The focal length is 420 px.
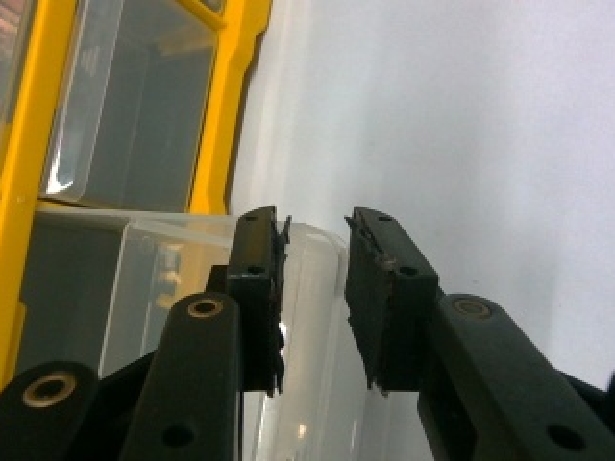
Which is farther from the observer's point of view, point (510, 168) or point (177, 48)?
point (177, 48)

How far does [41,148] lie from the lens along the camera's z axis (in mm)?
155

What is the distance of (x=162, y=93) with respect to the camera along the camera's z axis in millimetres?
208

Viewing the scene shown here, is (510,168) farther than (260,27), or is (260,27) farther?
(260,27)

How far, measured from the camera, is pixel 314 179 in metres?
0.218

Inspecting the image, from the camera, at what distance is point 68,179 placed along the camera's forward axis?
0.161 meters

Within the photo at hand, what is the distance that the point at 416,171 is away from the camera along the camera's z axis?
0.190 m

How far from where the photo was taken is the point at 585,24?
16.5cm

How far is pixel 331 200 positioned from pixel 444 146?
5.8 cm

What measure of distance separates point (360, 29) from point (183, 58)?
0.308 ft

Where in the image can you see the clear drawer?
(314,289)

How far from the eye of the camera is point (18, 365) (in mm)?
155

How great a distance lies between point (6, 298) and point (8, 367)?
0.089 ft

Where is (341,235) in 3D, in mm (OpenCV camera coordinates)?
(16, 2, 204)

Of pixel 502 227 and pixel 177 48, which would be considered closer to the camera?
pixel 502 227

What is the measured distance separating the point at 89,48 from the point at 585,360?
0.220m

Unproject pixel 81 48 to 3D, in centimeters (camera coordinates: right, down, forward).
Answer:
(-9.3, -7.5, 16.4)

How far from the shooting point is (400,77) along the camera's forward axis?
20.1cm
